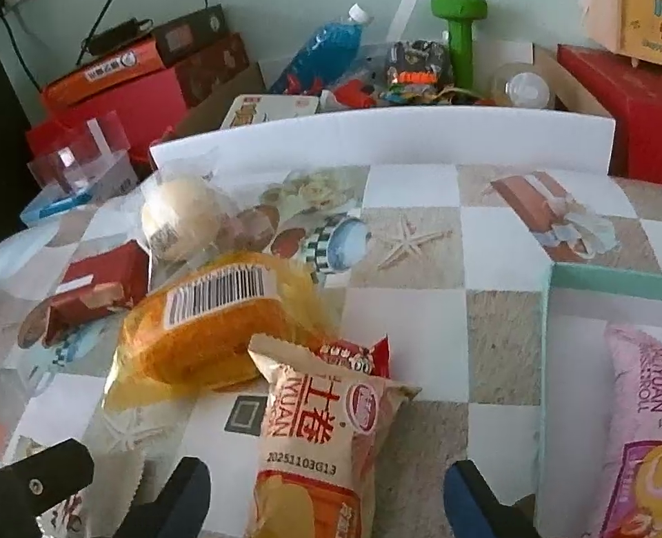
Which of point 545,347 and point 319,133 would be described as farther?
point 319,133

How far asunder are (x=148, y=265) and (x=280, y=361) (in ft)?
0.49

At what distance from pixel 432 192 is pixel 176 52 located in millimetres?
387

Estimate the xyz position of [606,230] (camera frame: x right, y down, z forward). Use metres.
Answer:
(0.164, -0.031, 0.217)

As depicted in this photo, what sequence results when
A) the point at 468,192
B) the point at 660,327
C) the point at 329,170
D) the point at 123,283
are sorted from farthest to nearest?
the point at 329,170
the point at 468,192
the point at 123,283
the point at 660,327

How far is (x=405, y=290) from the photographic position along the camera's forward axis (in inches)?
8.33

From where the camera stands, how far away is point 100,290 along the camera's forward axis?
8.98 inches

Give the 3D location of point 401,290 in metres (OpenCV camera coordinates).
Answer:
(0.035, 0.010, 0.212)

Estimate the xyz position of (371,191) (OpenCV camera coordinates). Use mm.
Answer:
(26, -51, 275)

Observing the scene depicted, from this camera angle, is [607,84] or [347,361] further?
[607,84]

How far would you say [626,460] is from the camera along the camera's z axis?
0.10 m

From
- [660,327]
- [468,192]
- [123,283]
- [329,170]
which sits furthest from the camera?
[329,170]

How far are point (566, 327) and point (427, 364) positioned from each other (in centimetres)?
6.8

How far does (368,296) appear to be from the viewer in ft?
0.70

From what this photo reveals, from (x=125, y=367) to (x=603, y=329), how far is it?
21.8cm

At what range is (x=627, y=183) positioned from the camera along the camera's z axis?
0.25m

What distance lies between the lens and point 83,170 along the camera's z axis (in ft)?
1.47

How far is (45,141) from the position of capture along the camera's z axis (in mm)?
510

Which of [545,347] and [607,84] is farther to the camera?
[607,84]

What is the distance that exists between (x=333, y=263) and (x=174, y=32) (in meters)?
0.41

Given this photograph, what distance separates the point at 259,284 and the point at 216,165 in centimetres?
23.0

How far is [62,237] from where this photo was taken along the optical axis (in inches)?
13.33

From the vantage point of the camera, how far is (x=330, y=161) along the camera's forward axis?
340 mm
